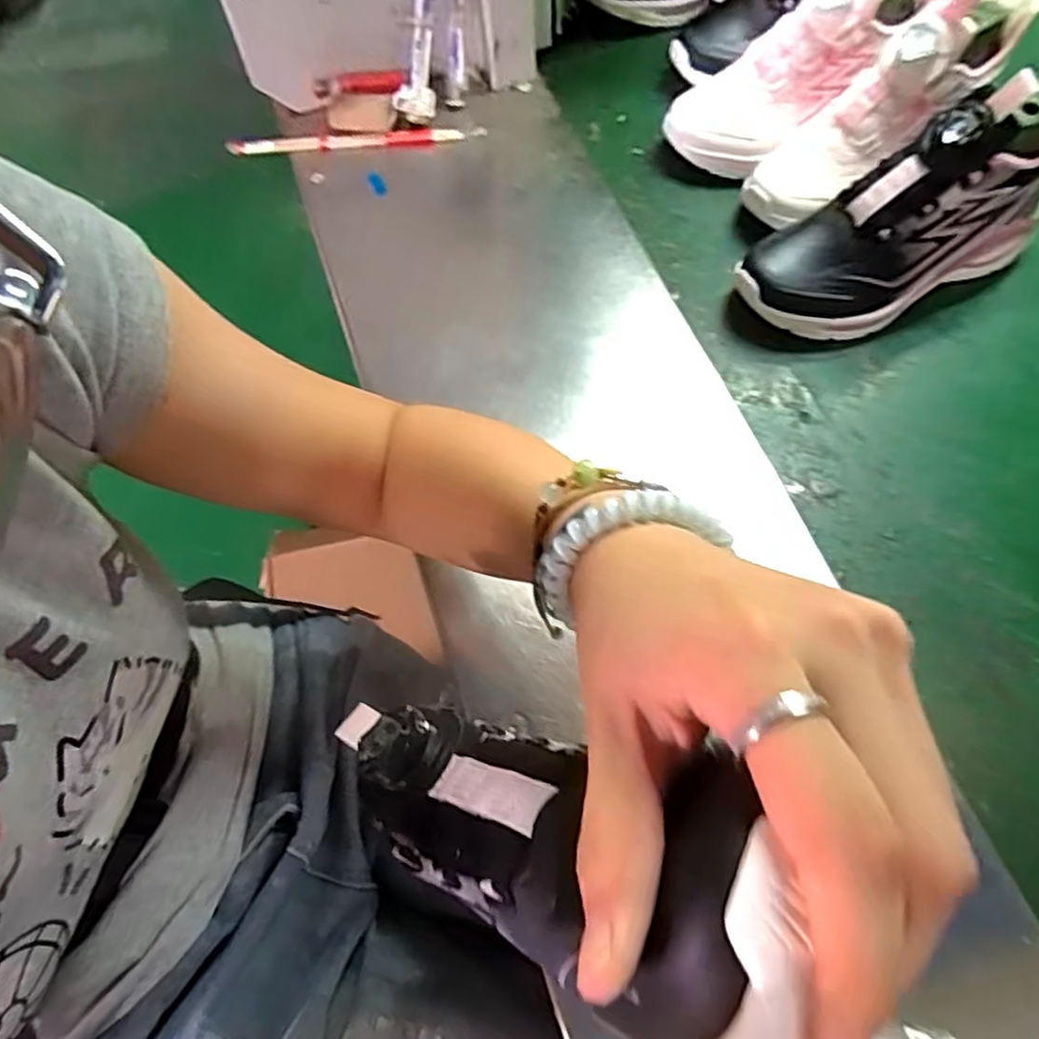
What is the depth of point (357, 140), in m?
0.584
